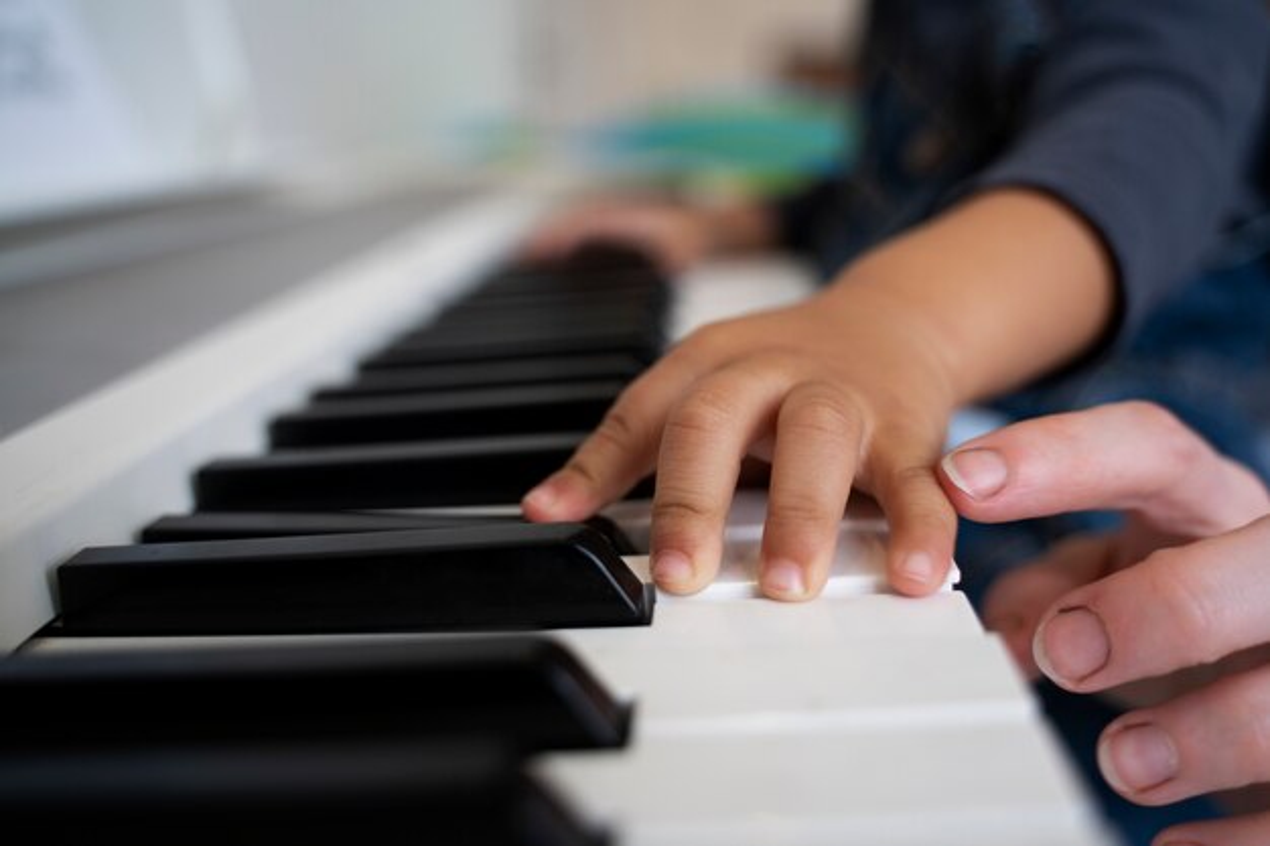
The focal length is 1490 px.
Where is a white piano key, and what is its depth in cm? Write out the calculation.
Location: (808, 684)
Edge pixels: (556, 636), (1027, 692)
Size in the image = sqrt((1027 - 556)^2 + (692 - 636)^2) = 474 px
Actual size: about 6.8 cm
Depth = focal length * actual size / size in the image = 1490 * 6.8 / 474 = 21.4 cm
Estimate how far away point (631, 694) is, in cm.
21.4
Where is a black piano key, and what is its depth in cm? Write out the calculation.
Location: (356, 585)
Edge pixels: (59, 593), (636, 577)
Size in the image = sqrt((636 - 59)^2 + (593 - 577)^2) = 577 px
Actual size: about 9.4 cm
Depth = focal length * actual size / size in the image = 1490 * 9.4 / 577 = 24.3 cm
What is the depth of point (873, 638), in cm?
22.6
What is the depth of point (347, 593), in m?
0.24
